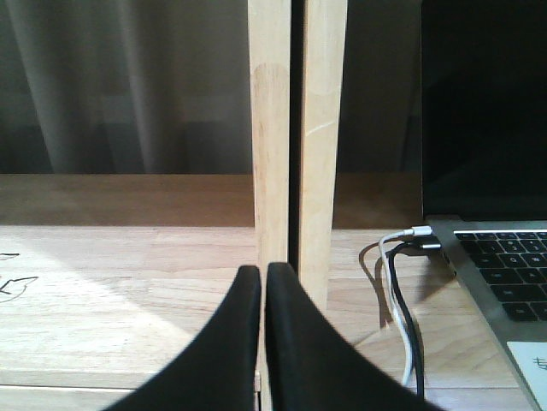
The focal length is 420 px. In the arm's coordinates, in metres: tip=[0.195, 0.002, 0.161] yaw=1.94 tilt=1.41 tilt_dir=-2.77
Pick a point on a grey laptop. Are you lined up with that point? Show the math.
Grey laptop: pixel (483, 46)
Going straight down, the gripper lands: below the image
Gap right in the image ≈ 0.211 m
Gap up in the image ≈ 0.324 m
Image right, in the arm's axes = (cos(yaw), sin(yaw)) = (cos(1.94), sin(1.94)) = (-0.361, 0.933)
Image up, in the arm's axes = (-sin(yaw), cos(yaw)) = (-0.933, -0.361)
Move = gap right × image right + gap up × image up = 0.211 × (-0.361, 0.933) + 0.324 × (-0.933, -0.361) = (-0.378, 0.080) m
Goal = tip + move = (0.195, 0.002) + (-0.378, 0.080) = (-0.183, 0.082) m
Length of the move = √((-0.378)² + 0.080²) = 0.386 m
Lined up (within 0.02 m)? 0.386 ≥ 0.02, so no
